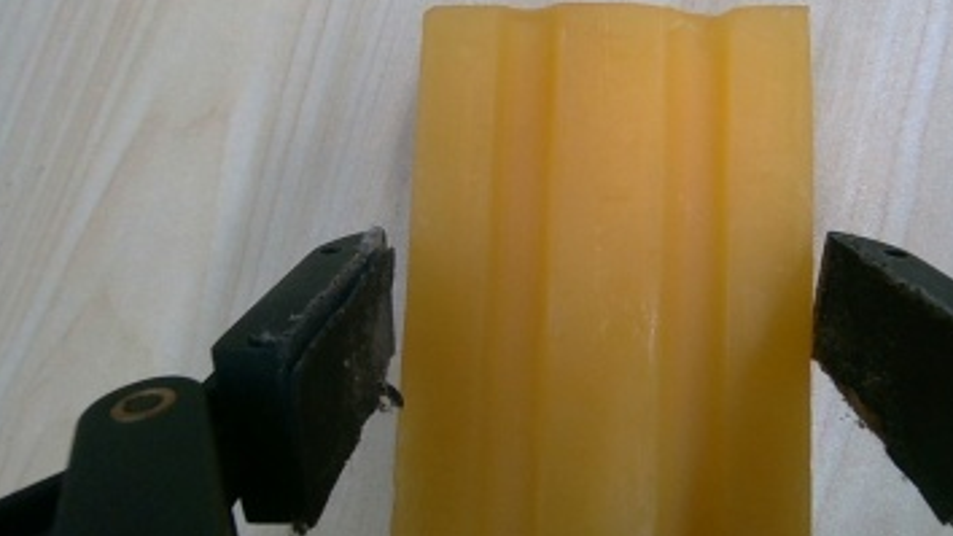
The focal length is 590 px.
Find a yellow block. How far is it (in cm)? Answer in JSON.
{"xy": [604, 426], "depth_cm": 9.8}
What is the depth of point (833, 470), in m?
0.124
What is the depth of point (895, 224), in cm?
12.7
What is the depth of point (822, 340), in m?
0.095
